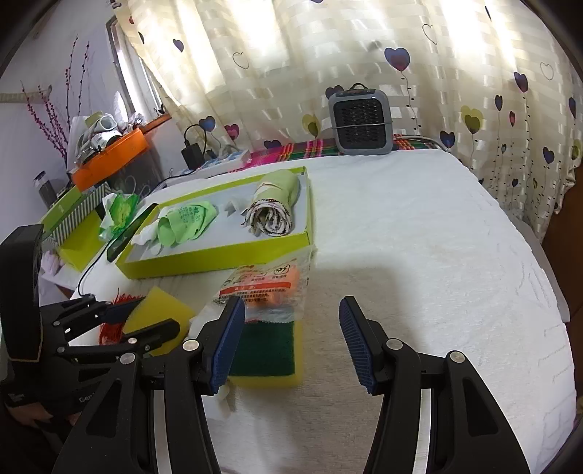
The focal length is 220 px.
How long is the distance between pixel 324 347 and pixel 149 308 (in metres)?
0.155

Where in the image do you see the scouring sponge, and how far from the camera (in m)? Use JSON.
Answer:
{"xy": [269, 350], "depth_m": 0.132}

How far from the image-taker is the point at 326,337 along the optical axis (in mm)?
158

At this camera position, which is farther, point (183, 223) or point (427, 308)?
point (183, 223)

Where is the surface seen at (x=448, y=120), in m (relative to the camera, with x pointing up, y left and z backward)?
(0.290, -0.371, -0.365)

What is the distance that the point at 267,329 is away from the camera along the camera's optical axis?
14.4 centimetres

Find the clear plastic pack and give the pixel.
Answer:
(269, 287)

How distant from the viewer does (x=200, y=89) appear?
457mm

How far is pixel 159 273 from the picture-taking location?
0.832 ft

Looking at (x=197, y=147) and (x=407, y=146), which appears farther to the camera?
(x=197, y=147)

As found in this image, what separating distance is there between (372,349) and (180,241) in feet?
0.968

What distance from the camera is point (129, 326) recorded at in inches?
5.97

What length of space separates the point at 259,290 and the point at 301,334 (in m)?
0.045

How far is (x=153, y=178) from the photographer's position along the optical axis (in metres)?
0.654

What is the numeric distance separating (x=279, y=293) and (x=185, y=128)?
0.611m

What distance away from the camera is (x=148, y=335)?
0.448ft

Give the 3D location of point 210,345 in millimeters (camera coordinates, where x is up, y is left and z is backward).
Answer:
(-39, 31, -76)

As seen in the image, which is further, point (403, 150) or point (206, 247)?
point (403, 150)

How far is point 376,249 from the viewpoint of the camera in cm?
21.0
